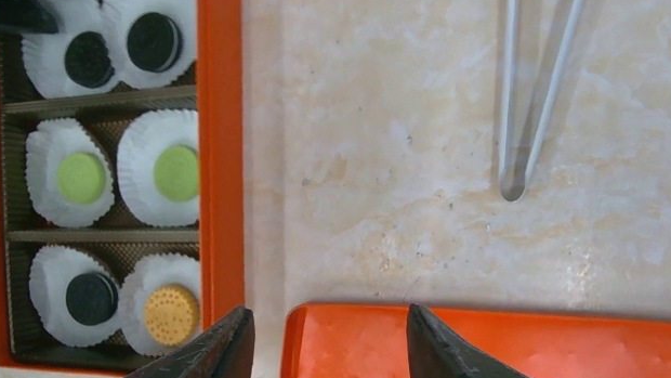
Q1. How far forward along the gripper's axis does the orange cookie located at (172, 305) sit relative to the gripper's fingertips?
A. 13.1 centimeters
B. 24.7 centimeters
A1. A

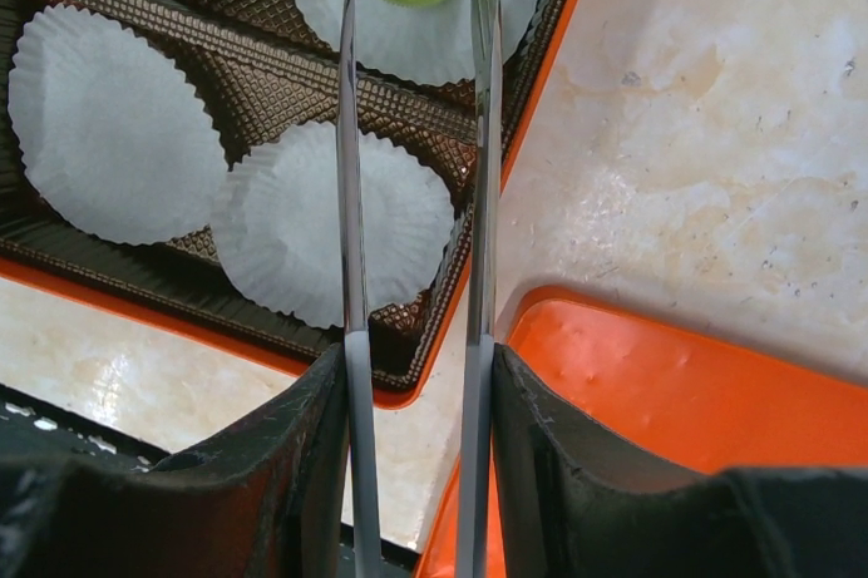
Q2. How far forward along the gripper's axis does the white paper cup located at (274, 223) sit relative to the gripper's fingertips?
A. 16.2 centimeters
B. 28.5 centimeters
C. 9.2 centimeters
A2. C

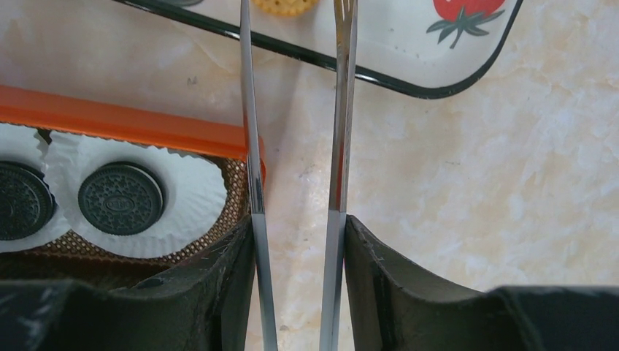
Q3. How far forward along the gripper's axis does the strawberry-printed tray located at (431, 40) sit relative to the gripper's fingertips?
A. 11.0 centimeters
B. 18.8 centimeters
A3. A

